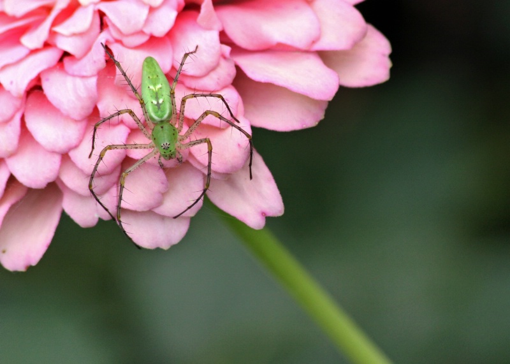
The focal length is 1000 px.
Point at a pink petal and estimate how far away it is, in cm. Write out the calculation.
Pixel: (289, 71)
Edge pixels: (232, 56), (338, 85)
Size in pixels = √((338 − 232)² + (85 − 56)²) = 110 px
Physical size ≈ 1.6 cm
Depth = focal length × physical size / size in pixels = 1000 × 1.6 / 110 = 14.5 cm
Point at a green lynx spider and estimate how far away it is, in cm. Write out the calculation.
Pixel: (159, 125)
Edge pixels: (117, 223), (197, 47)
Size in pixels = √((197 − 117)² + (223 − 47)²) = 193 px
Physical size ≈ 2.9 cm
Depth = focal length × physical size / size in pixels = 1000 × 2.9 / 193 = 15.0 cm
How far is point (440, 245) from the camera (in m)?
0.19
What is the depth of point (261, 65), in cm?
14.2
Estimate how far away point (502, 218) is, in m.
0.20
